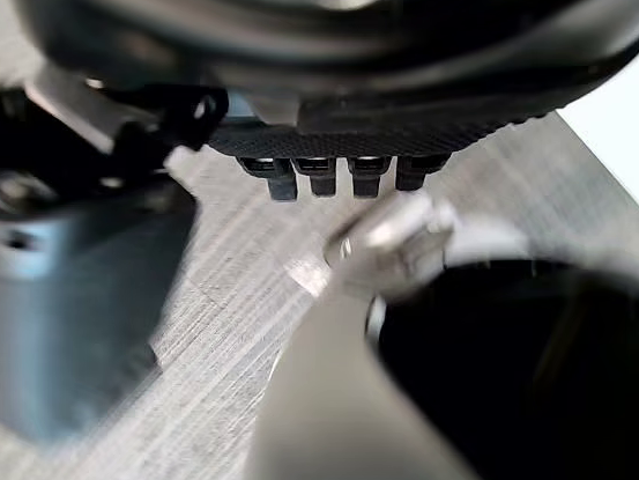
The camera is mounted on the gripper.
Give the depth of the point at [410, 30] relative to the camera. 38 mm.
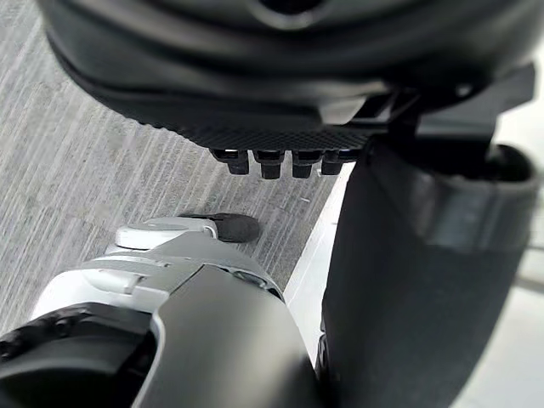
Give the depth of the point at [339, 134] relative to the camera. 67 mm.
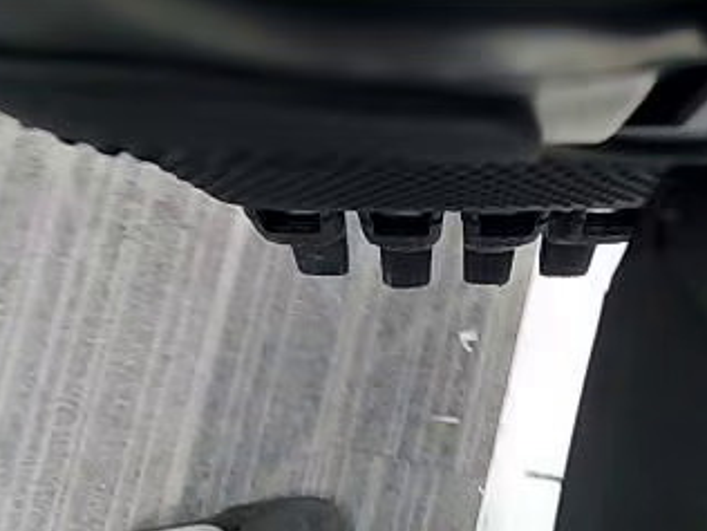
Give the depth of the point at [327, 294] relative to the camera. 613 mm.
